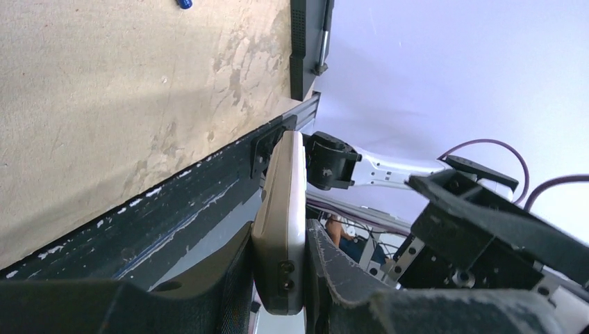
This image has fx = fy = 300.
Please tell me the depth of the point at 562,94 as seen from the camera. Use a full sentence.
The range from the camera to the point at 562,94 is 62.9 centimeters.

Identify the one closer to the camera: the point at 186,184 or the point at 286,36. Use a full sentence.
In the comparison between the point at 186,184 and the point at 286,36, the closer to the camera is the point at 186,184.

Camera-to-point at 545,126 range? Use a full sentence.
The depth of the point at 545,126 is 65.9 centimeters.

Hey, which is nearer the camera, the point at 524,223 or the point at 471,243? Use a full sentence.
Of the point at 524,223 and the point at 471,243, the lower depth value goes to the point at 524,223.

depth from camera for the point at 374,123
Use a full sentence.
The z-distance from the camera to the point at 374,123 is 78.2 centimeters.

